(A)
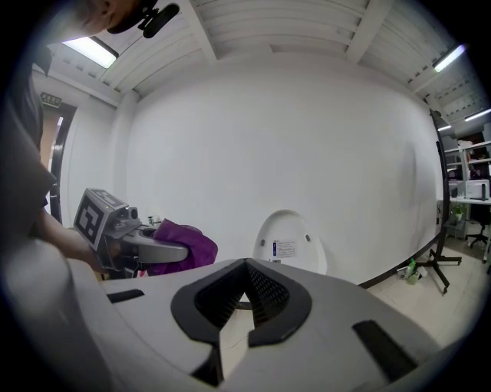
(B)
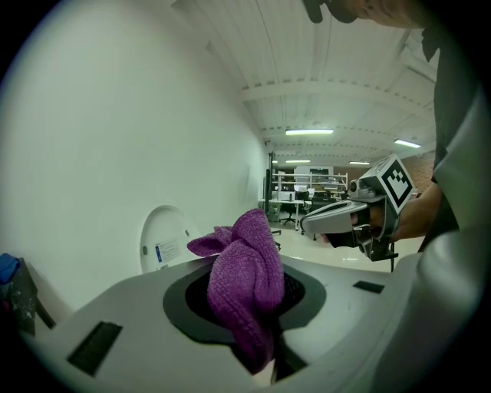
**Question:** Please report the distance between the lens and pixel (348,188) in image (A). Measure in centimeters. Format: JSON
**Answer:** {"result_cm": 70.6}

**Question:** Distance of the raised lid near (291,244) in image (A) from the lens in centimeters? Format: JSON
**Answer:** {"result_cm": 61.1}

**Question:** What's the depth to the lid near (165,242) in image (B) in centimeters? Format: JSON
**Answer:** {"result_cm": 48.5}

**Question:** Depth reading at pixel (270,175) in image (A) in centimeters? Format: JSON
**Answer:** {"result_cm": 81.6}

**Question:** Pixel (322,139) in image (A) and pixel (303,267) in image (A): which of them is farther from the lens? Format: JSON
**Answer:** {"result": "pixel (322,139) in image (A)"}

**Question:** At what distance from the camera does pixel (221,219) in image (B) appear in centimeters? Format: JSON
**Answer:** {"result_cm": 130.8}

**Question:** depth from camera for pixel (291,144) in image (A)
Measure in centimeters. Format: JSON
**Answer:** {"result_cm": 79.0}

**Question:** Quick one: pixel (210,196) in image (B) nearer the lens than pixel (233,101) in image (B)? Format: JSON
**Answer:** {"result": true}

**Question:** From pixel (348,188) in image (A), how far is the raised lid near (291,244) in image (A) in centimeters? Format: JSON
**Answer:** {"result_cm": 62.1}

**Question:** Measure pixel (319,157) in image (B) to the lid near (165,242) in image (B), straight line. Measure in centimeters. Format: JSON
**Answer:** {"result_cm": 471.0}

